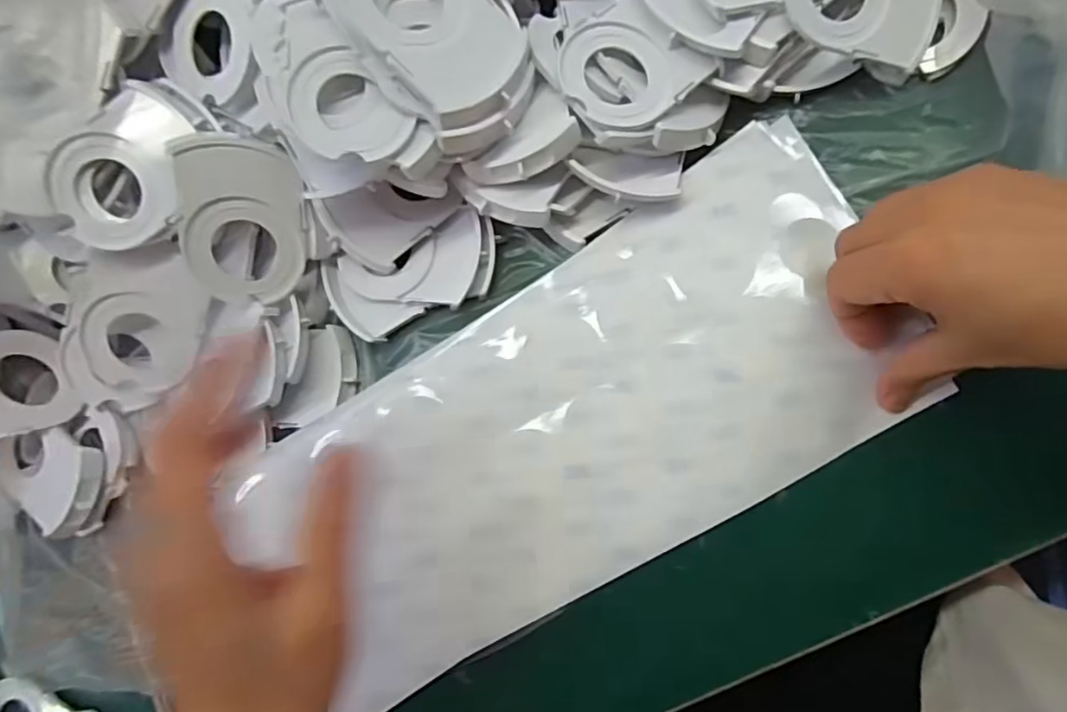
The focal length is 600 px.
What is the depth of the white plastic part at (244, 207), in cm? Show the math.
Edge pixels: (232, 136), (232, 303)
Physical span ~ 8.4 cm
Span in pixels = 303 - 136 = 167 px
Distance = focal length * physical span / span in pixels = 600 * 8.4 / 167 = 30.2 cm
